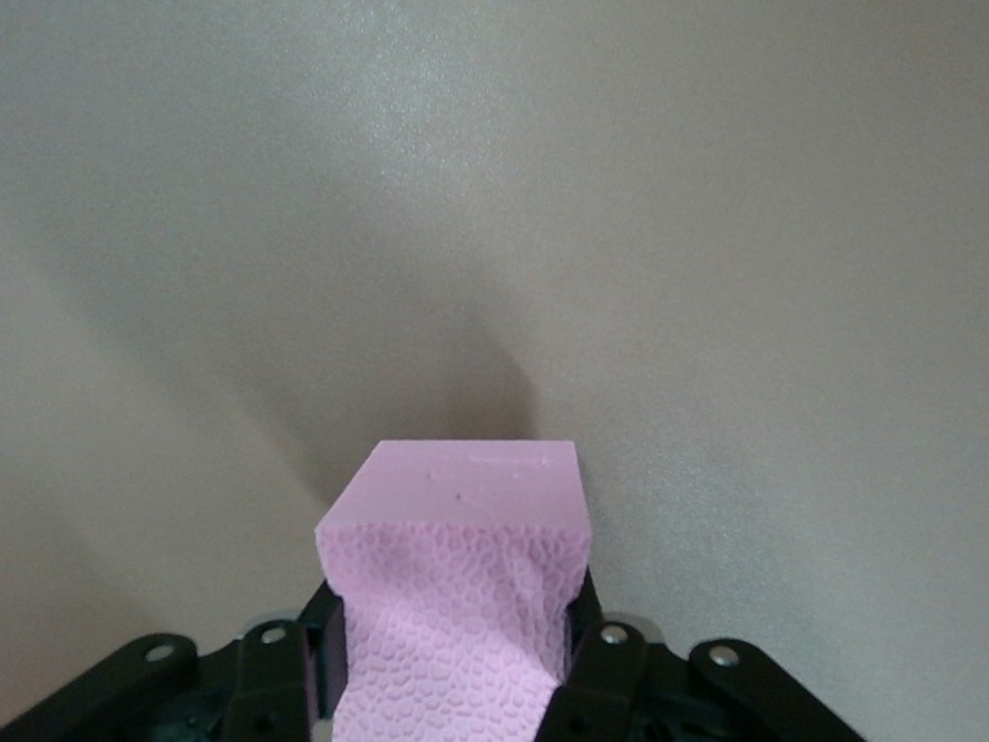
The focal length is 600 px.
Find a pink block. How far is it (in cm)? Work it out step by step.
Location: (455, 541)
Opposite edges: (337, 591), (577, 591)
Size in the image = 577 - 337 = 240 px
Actual size ≈ 5.4 cm
Distance from the camera = focal length · actual size / size in the image = 600 · 5.4 / 240 = 13.5 cm
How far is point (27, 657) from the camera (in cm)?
22.9
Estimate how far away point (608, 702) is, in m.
0.089
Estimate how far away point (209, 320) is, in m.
0.208
